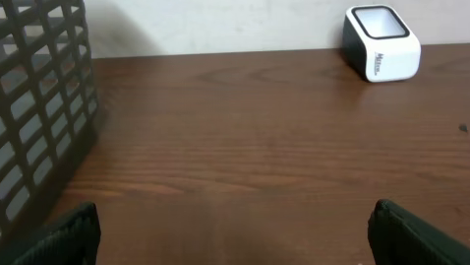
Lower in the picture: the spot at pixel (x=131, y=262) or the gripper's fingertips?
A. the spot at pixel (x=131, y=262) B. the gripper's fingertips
A.

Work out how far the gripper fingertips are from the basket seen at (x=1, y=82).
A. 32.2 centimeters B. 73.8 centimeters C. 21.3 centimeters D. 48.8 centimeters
C.

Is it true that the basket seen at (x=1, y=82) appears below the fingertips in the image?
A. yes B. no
B.

